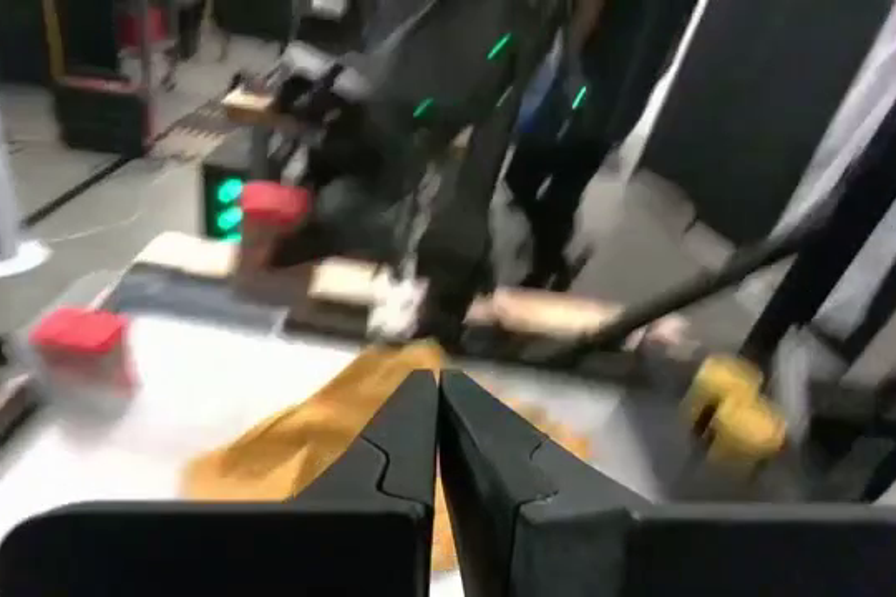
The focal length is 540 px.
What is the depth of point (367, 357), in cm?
52.5
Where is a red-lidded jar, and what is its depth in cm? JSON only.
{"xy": [277, 204], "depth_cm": 39.1}
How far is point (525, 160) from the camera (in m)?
2.20
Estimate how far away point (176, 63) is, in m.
4.36
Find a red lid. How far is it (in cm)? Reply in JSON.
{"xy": [75, 330], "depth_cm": 43.6}
